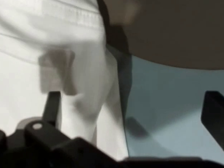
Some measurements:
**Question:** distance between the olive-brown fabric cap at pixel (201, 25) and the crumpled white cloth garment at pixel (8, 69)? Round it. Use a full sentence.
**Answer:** The olive-brown fabric cap at pixel (201, 25) and the crumpled white cloth garment at pixel (8, 69) sit about 14 cm from each other.

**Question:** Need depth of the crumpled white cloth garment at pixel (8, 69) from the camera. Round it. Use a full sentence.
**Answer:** The range from the camera to the crumpled white cloth garment at pixel (8, 69) is 18 cm.

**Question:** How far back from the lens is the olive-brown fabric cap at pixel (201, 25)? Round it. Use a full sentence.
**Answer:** The olive-brown fabric cap at pixel (201, 25) appears at a camera distance of 20 cm.

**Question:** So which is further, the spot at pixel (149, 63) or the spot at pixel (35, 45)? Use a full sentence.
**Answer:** Comparing the spot at pixel (149, 63) with the spot at pixel (35, 45), the object at greater depth is the spot at pixel (149, 63).

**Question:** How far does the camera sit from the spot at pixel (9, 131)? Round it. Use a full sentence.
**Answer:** From where the picture was taken, the spot at pixel (9, 131) is about 20 cm away.

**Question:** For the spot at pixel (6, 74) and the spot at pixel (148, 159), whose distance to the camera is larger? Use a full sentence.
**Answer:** Comparing the spot at pixel (6, 74) with the spot at pixel (148, 159), the object at greater depth is the spot at pixel (6, 74).

